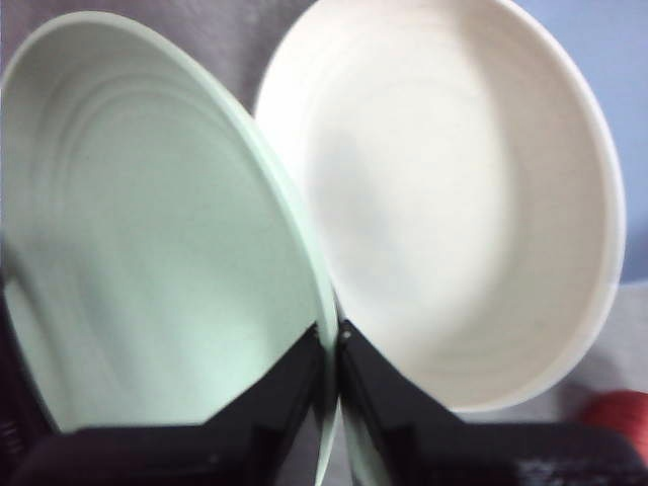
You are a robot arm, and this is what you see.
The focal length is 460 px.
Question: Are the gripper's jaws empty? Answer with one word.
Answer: No

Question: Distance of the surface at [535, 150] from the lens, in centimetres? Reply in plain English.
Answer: 22.2cm or so.

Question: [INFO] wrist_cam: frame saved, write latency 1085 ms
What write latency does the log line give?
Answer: 1085 ms

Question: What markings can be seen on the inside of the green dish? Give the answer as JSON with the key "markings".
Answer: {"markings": "faint curved rings"}

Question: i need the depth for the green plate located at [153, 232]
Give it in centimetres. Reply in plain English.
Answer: Maybe 18.2cm.

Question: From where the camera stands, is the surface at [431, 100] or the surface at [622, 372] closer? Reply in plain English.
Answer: The surface at [431, 100] is the nearer one.

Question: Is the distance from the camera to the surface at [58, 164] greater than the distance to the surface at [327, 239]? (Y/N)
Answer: N.

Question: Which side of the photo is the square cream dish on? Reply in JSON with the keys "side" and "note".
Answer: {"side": "right", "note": "The cream dish is rounded, not square."}

